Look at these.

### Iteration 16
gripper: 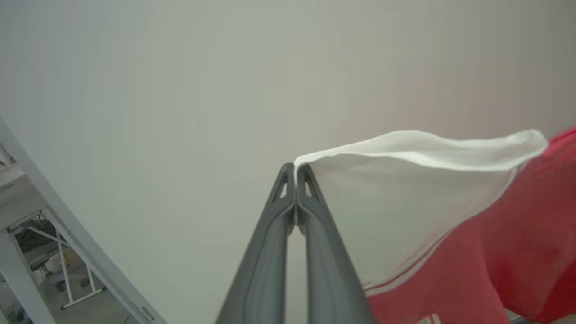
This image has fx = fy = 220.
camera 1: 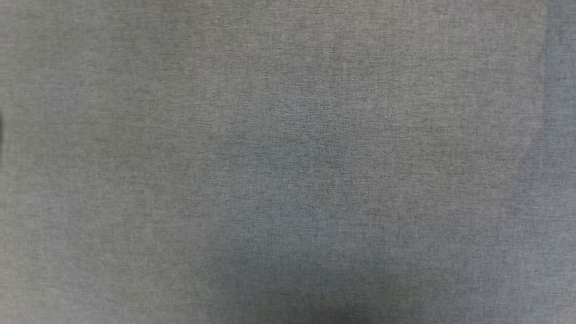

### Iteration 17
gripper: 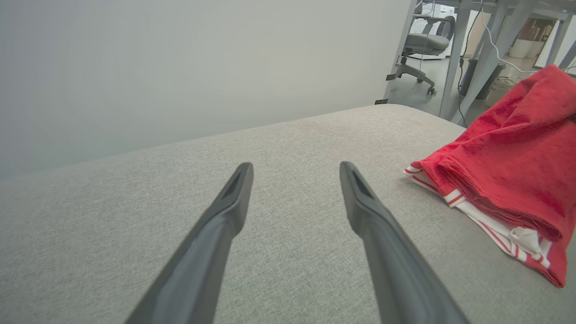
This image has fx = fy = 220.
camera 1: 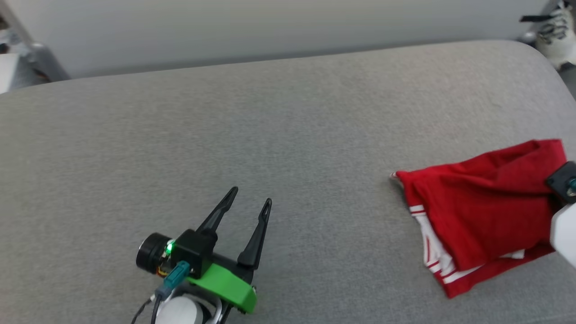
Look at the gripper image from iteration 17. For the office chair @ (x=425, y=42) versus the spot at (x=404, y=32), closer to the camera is the spot at (x=404, y=32).
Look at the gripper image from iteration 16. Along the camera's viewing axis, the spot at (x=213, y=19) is 279 millimeters out.
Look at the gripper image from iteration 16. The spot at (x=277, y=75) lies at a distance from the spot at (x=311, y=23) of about 77 millimeters.
